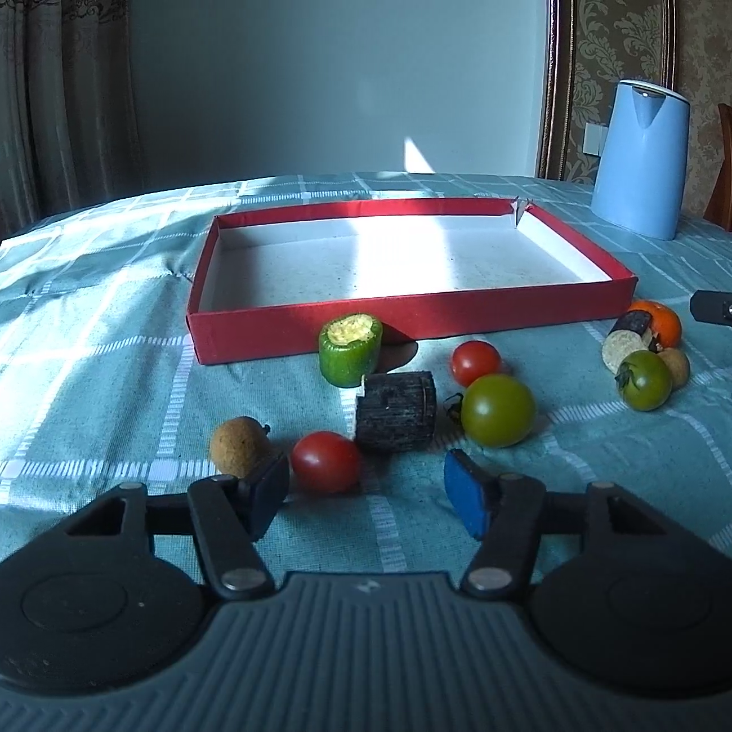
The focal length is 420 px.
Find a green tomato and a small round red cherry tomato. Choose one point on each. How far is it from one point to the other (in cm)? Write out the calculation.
Green tomato: at (499, 405), depth ≈ 17.4 cm
Small round red cherry tomato: at (324, 461), depth ≈ 15.6 cm
Offset in the image plane ≈ 7.6 cm
Depth offset = 17.4 - 15.6 = 1.8 cm
Total distance = √(offset in the image plane² + depth offset²) = √(7.6² + 1.8²) = 7.8 cm
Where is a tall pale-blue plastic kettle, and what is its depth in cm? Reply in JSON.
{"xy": [640, 179], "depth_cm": 47.5}
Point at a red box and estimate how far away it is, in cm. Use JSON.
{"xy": [437, 268], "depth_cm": 34.1}
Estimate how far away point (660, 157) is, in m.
0.444
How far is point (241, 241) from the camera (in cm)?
37.0
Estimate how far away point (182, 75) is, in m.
0.975
